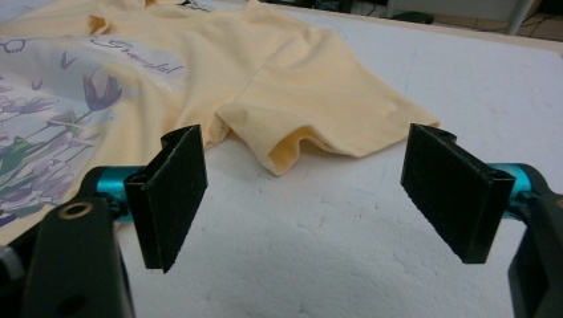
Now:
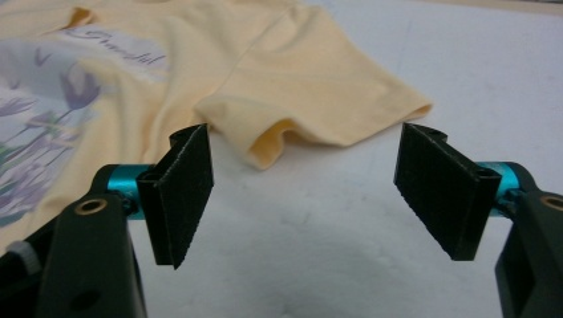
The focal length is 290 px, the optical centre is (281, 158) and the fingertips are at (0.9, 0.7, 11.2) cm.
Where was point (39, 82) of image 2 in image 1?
[61, 84]
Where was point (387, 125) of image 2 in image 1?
[397, 139]
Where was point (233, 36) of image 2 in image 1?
[249, 52]
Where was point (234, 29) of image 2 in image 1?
[250, 46]
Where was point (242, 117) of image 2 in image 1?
[263, 122]
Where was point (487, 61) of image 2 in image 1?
[489, 87]
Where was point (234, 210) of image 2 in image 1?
[250, 211]
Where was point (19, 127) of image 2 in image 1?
[40, 125]
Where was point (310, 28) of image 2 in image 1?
[322, 49]
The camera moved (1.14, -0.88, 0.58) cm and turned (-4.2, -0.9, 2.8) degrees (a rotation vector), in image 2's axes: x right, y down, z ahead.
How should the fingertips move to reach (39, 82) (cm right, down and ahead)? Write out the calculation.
In image 1: (61, 84)
Lens distortion: small
Corrected for the turn = (61, 84) rotated by (4.2, 0.9, -2.8) degrees = (60, 73)
Disparity in x = 60 - 39 = 21 px
Pixels from centre = 60 - 281 = -221 px
Depth = (focal length * move right - pixels from centre * move ahead) / disparity = (290 * 1.14 - (-221) * 0.58) / 21 = (330.6 - (-128.18)) / 21 = 458.78 / 21 = 21.8 cm
Right of the camera ≈ -18.4 cm
Down from the camera ≈ -5.8 cm
From the fingertips = (right, down, depth) - fingertips = (-18.4, -5.8, 21.8) - (0.9, 0.7, 11.2) = (-19.3, -6.5, 10.6) cm
Would closing now pinch that exact spot? no
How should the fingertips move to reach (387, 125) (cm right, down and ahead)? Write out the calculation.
In image 1: (397, 139)
Lens distortion: small
Corrected for the turn = (397, 139) rotated by (4.2, 0.9, -2.8) degrees = (402, 111)
Disparity in x = 402 - 387 = 15 px
Pixels from centre = 402 - 281 = 121 px
Depth = (focal length * move right - pixels from centre * move ahead) / disparity = (290 * 1.14 - 121 * 0.58) / 15 = (330.6 - 70.18) / 15 = 260.42 / 15 = 17.4 cm
Right of the camera = (x - centre x) * depth / focal length = (387 - 281) * 17.4 / 290 = 6.4 cm
Down from the camera = (y - centre y) * depth / focal length = (125 - 158) * 17.4 / 290 = -2.0 cm
From the fingertips = (right, down, depth) - fingertips = (6.4, -2.0, 17.4) - (0.9, 0.7, 11.2) = (5.5, -2.7, 6.2) cm
Would closing now pinch that exact spot? no
